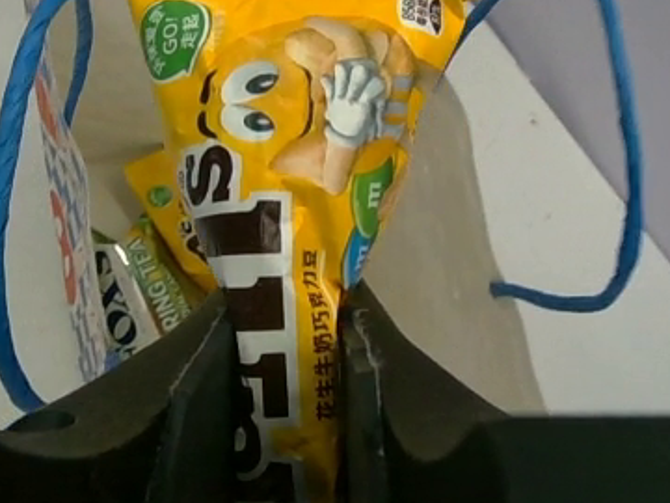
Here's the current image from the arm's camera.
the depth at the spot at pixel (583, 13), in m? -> 0.539
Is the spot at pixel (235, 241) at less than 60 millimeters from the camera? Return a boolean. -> False
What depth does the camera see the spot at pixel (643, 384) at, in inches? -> 22.0
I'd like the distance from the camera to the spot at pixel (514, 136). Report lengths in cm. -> 58.8
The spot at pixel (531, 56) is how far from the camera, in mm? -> 602
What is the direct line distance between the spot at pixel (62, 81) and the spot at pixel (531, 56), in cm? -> 44.7
